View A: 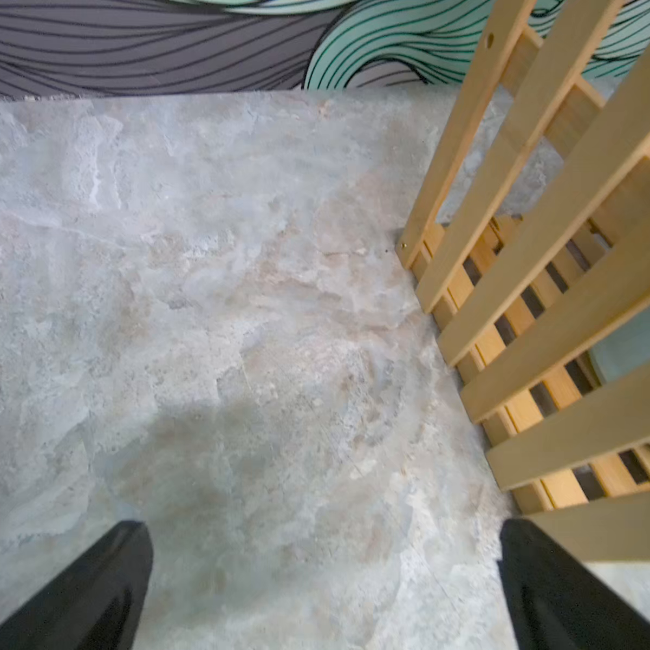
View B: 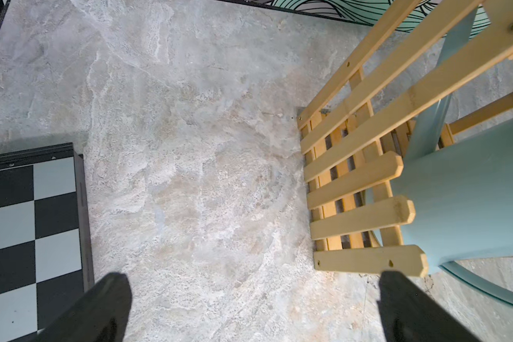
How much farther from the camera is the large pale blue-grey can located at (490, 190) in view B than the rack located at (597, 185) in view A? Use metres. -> 0.101m
